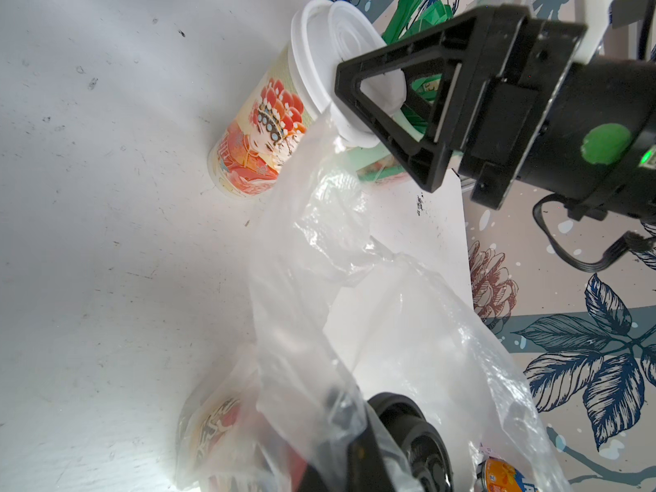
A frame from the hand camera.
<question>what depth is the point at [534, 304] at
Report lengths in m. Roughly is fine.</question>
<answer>0.68 metres</answer>
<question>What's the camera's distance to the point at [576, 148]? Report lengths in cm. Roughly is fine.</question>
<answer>11 centimetres</answer>
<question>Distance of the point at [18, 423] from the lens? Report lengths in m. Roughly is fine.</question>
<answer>0.17 metres</answer>
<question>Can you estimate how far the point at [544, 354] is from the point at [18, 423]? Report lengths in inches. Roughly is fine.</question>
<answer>33 inches</answer>
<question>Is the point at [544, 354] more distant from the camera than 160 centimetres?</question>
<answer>no</answer>
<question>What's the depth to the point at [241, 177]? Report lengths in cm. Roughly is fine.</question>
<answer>26 centimetres</answer>
